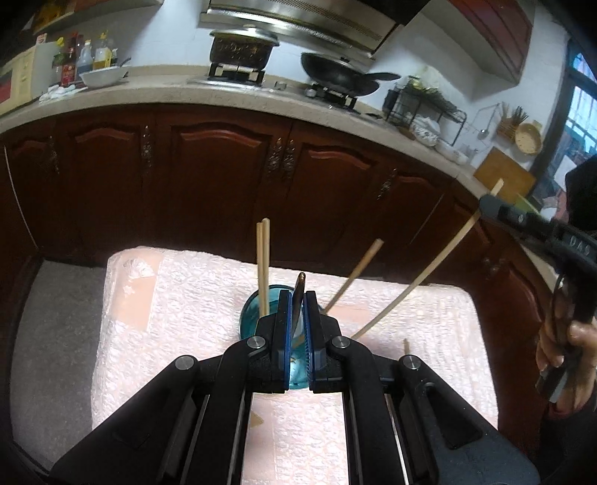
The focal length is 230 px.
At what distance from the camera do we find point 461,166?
1.021 metres

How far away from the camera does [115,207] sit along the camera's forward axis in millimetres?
614

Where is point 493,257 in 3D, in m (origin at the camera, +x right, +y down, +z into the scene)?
(0.785, 0.053, 0.660)

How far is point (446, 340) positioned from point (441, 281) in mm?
600

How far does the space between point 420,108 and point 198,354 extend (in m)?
1.476

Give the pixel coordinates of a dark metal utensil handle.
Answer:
(299, 294)

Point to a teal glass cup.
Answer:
(253, 317)

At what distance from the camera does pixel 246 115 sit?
1.792 ft

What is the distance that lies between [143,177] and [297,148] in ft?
1.619

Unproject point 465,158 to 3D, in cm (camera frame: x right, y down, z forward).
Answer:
(98.3, -49.6, 99.8)

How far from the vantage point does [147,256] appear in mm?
335

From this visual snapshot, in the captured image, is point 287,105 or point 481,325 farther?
point 481,325

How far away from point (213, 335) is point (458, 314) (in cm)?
57.8

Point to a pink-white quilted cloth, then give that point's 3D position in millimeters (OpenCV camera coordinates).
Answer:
(194,298), at (-160, 86, 332)

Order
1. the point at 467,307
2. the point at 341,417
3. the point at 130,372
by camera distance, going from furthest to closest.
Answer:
the point at 467,307 > the point at 341,417 > the point at 130,372

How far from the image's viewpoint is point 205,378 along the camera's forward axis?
6.5cm

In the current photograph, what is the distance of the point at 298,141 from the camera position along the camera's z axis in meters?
0.638

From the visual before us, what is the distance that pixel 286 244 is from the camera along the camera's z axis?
93.5 cm

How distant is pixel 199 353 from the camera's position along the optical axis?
0.293 m

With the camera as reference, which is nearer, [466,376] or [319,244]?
[466,376]
